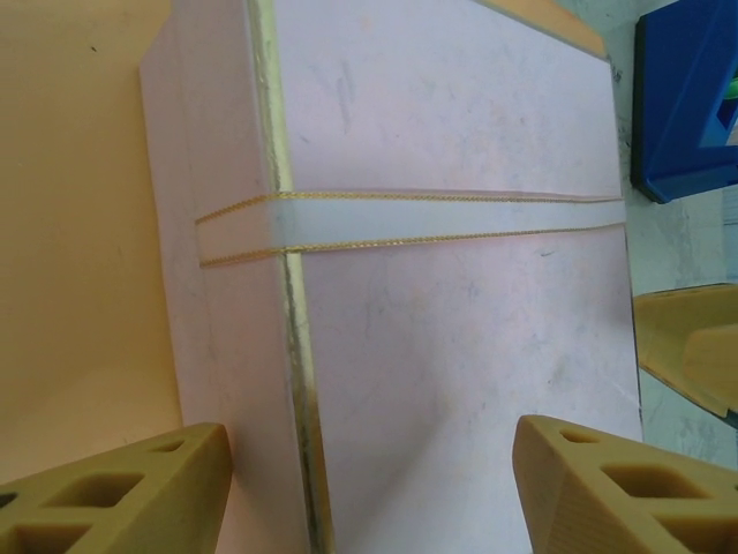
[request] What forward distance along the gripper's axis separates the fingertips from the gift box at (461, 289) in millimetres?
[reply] Approximately 25 mm.
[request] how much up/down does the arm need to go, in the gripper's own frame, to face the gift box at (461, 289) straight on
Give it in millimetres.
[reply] Up: 22 mm.
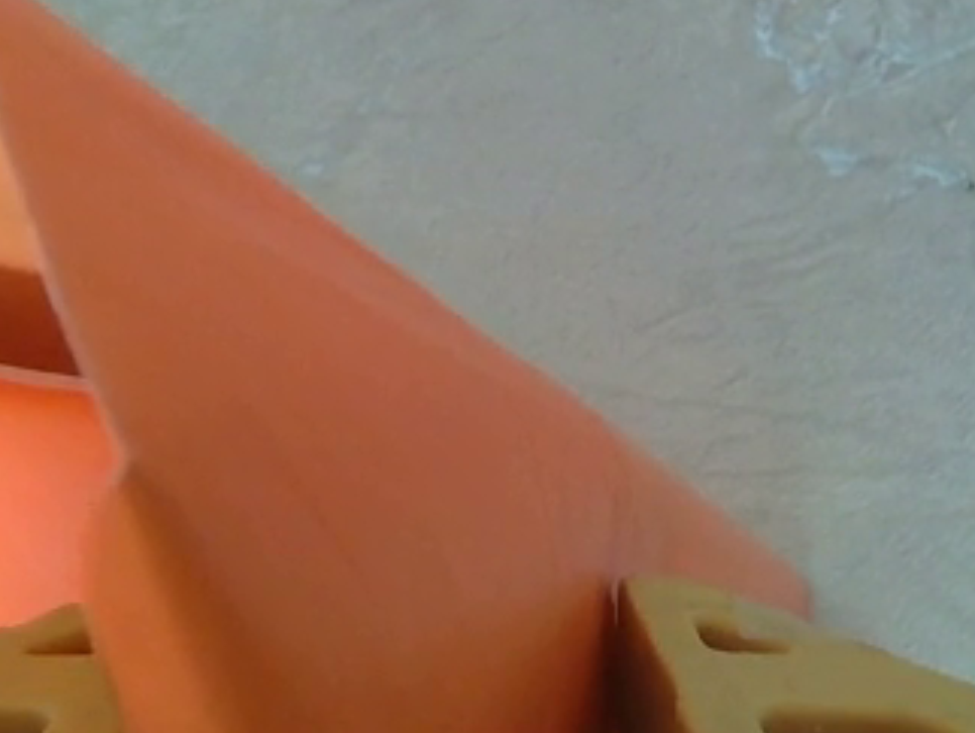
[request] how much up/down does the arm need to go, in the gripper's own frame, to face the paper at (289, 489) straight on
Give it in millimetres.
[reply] Up: 27 mm.
